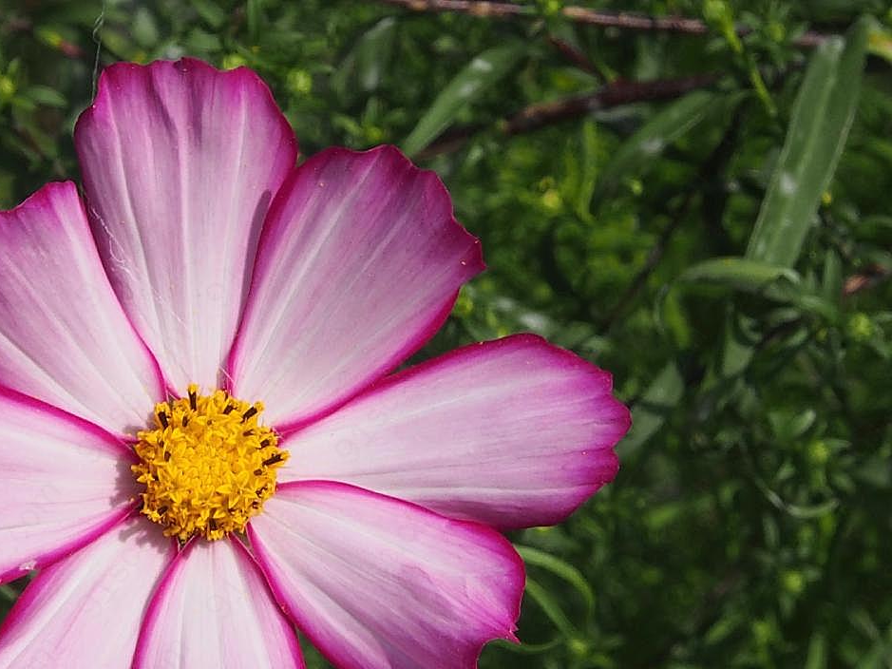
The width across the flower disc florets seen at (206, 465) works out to 1.4 centimeters.
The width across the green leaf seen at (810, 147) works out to 0.6 centimeters.
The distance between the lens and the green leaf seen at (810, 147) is 18.9 centimeters.
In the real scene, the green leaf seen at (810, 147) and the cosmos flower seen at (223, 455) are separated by 7.5 centimeters, point to point.
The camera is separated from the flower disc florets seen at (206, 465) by 16.5 centimeters.
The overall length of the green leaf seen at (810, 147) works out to 2.8 centimeters.
